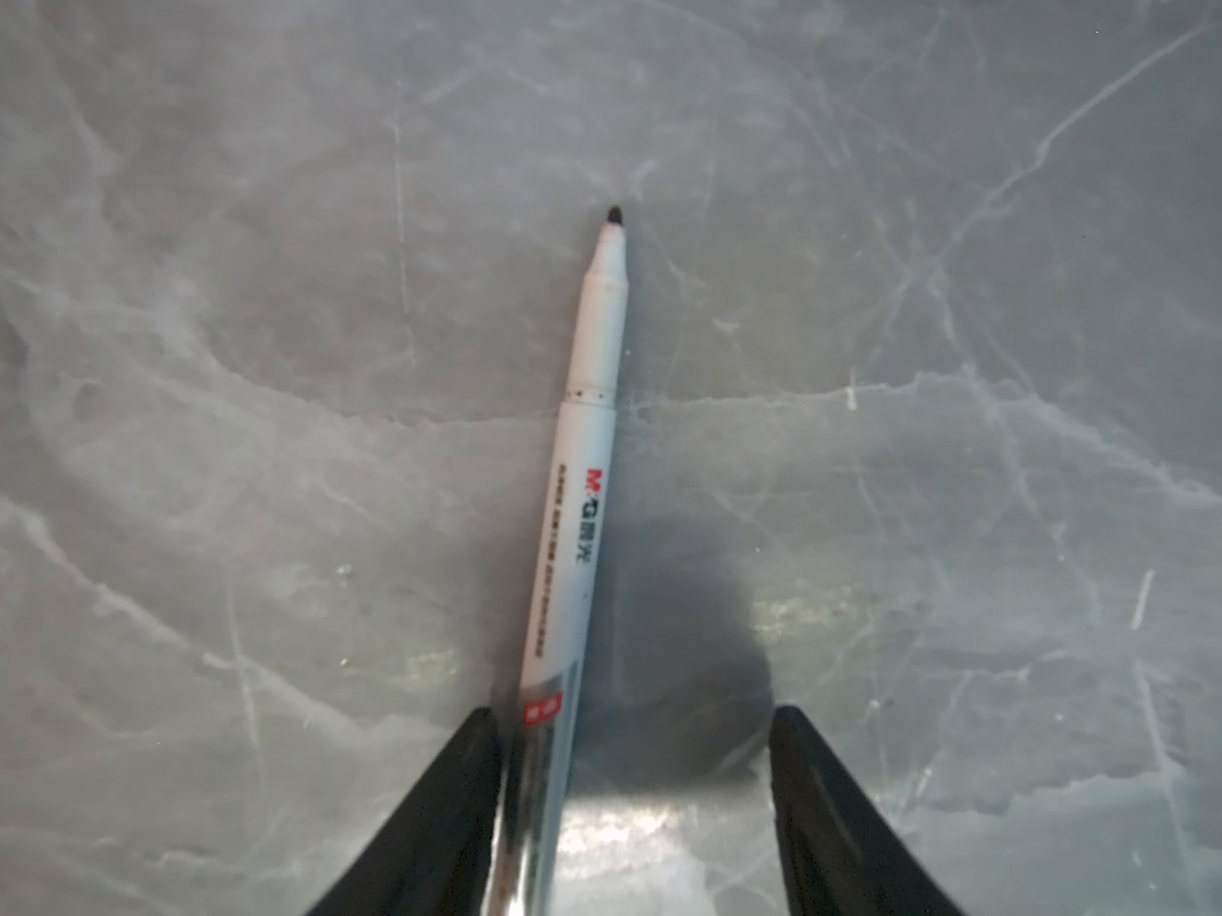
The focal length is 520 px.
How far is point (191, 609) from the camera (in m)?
0.094
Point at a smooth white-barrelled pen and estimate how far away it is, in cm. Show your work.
Position in the image: (587, 409)
Opposite edges: (538, 559), (596, 567)
Span in pixels = √((596 − 538)² + (567 − 559)²) = 59 px
True span ≈ 1.0 cm
Distance from the camera = focal length × true span / span in pixels = 520 × 1.0 / 59 = 8.8 cm
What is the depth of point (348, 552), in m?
0.095
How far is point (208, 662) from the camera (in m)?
0.095
